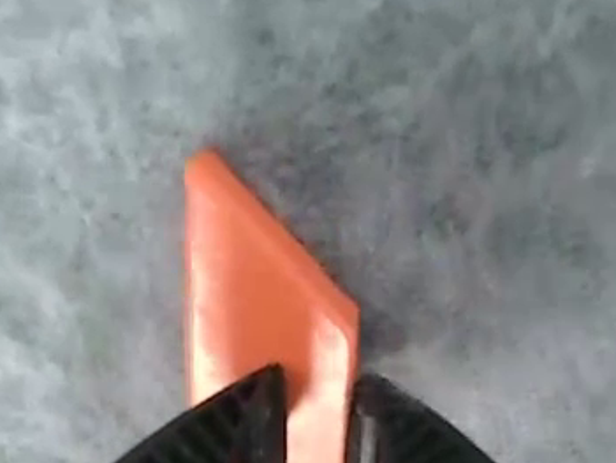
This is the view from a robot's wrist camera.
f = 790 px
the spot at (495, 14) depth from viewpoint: 11 cm
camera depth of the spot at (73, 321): 13 cm
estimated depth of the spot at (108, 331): 13 cm
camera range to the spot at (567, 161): 11 cm
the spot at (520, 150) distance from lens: 11 cm
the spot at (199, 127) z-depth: 12 cm
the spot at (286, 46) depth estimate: 11 cm
